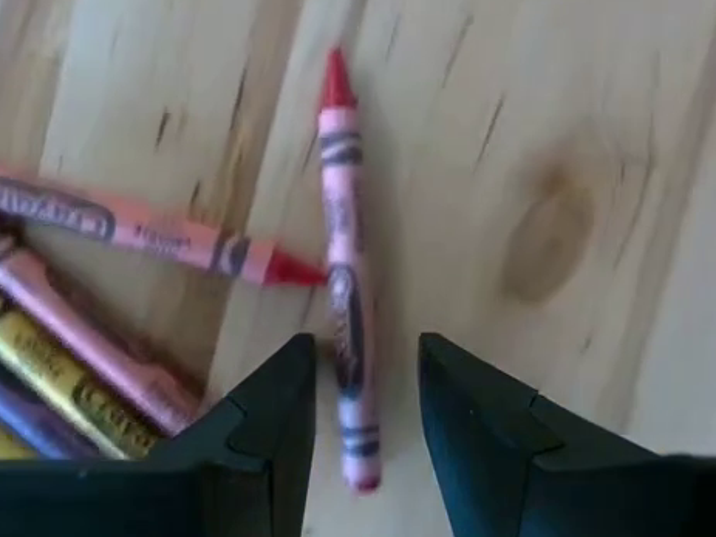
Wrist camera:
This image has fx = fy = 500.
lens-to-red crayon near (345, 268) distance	10.4 centimetres
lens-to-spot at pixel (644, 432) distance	12.3 centimetres
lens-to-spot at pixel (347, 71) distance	10.5 centimetres
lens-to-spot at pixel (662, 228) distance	11.8 centimetres
